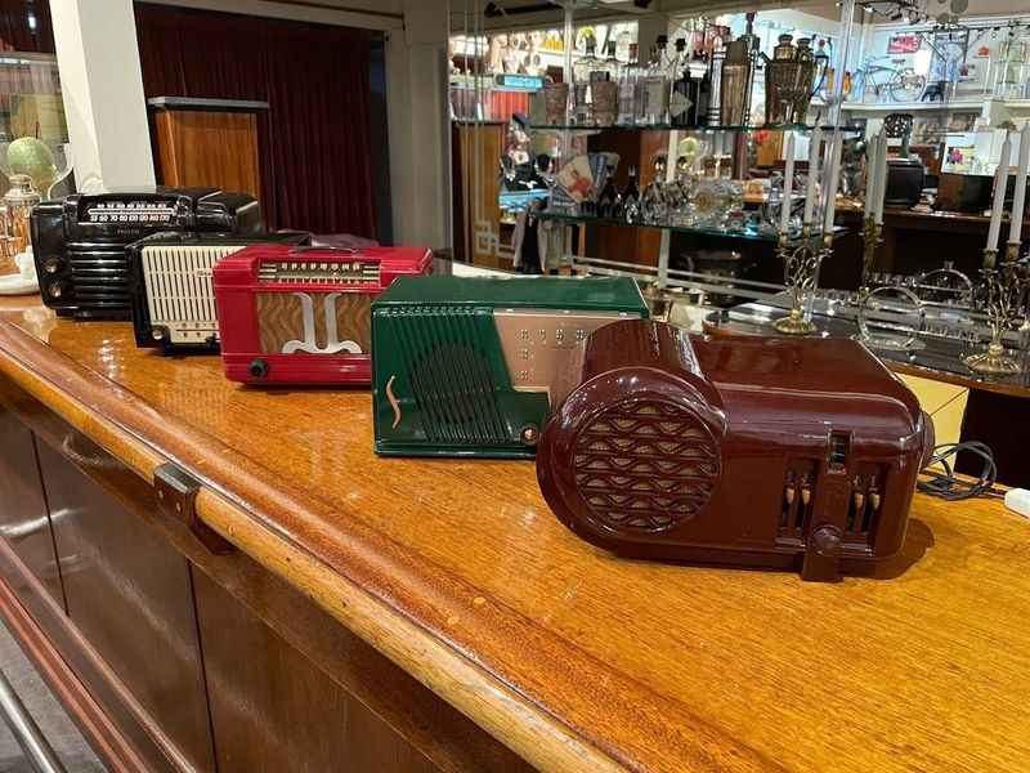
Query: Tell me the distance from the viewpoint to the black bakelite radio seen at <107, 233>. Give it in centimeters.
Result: ~137.7 cm
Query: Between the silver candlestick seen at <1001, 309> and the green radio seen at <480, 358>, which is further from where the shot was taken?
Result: the silver candlestick
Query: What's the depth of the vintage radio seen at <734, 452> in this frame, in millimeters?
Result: ~812 mm
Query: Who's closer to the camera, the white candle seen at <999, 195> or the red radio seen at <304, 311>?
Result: the red radio
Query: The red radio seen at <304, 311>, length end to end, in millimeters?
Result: ~224 mm
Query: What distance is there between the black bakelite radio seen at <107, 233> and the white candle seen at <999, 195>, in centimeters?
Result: ~137.9 cm
